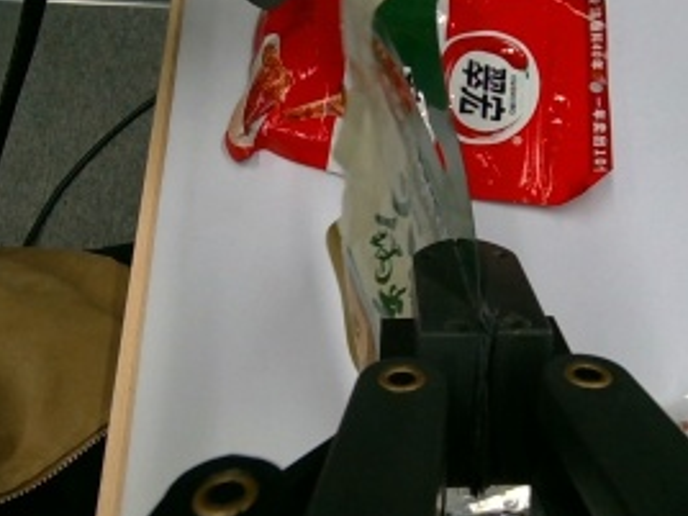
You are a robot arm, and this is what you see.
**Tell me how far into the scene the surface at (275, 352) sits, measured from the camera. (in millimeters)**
276 mm

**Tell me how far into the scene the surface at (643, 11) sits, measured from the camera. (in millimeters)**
355 mm

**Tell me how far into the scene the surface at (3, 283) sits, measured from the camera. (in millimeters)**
371 mm

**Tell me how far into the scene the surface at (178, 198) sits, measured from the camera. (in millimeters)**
308 mm

